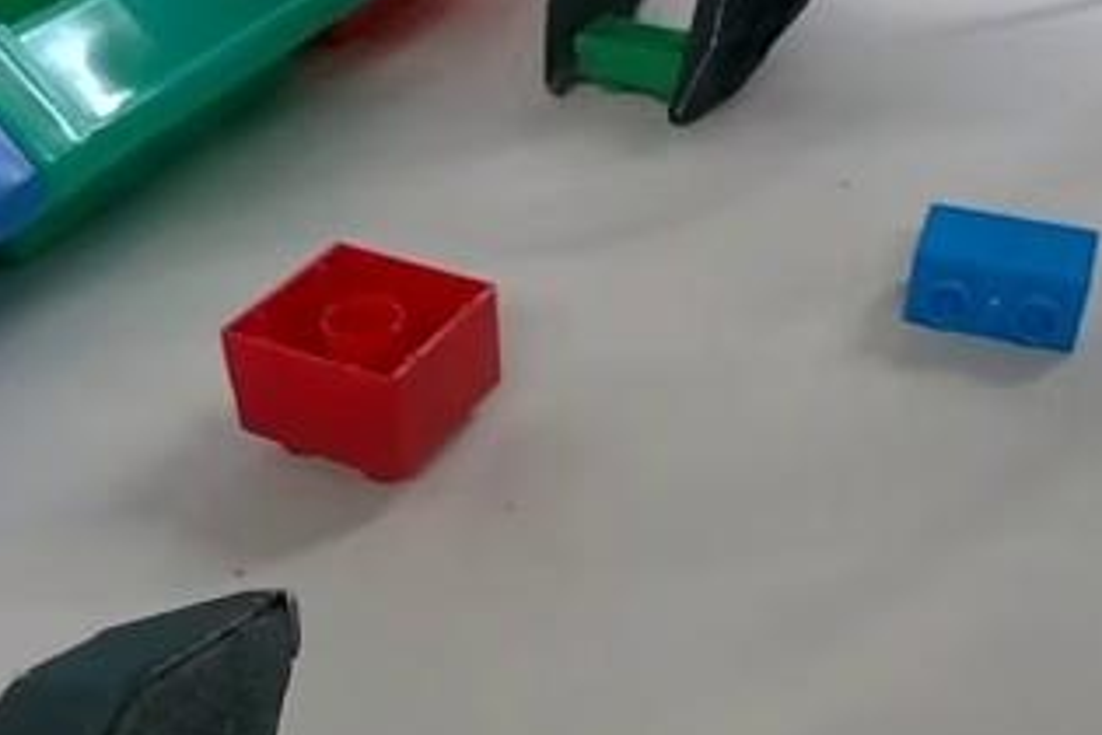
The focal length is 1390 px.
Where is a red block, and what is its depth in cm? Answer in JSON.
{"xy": [362, 362], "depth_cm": 21.0}
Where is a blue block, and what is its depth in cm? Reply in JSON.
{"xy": [1005, 278], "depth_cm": 23.9}
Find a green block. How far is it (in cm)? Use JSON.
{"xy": [634, 57], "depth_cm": 31.1}
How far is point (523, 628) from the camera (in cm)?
19.1
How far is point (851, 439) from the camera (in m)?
0.224
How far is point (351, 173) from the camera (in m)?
0.289
